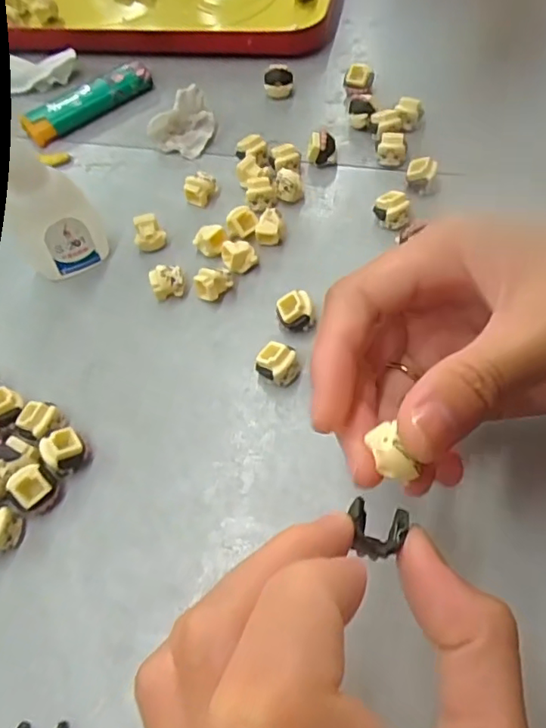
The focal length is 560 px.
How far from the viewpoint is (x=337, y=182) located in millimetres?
289

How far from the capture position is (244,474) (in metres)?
0.215

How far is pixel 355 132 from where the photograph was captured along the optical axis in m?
0.303

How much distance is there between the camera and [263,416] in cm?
22.6

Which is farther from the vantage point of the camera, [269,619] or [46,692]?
[46,692]

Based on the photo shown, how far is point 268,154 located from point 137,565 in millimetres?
207

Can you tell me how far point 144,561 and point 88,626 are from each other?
27 millimetres

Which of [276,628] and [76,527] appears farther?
[76,527]

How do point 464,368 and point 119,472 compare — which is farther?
point 119,472

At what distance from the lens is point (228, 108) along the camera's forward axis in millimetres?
323

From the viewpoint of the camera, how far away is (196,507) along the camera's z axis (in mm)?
210

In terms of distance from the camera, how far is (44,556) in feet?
0.675

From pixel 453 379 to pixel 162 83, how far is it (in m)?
0.291

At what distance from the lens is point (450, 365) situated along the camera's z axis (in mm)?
148

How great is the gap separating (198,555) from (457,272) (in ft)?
0.426

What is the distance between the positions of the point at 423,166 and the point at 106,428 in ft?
0.616

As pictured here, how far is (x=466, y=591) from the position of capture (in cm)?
13.1

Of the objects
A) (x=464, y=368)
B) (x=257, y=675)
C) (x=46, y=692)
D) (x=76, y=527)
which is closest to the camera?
(x=257, y=675)

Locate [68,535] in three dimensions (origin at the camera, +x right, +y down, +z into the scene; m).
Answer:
(-0.075, 0.063, 0.209)

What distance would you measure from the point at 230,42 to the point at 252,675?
1.156 feet

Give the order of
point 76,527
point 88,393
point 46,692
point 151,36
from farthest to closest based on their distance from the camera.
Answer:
point 151,36 → point 88,393 → point 76,527 → point 46,692

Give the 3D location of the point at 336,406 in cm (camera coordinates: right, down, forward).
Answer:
(1.7, 1.1, 15.2)

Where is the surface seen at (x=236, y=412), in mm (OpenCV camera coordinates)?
(-15, 19, 228)
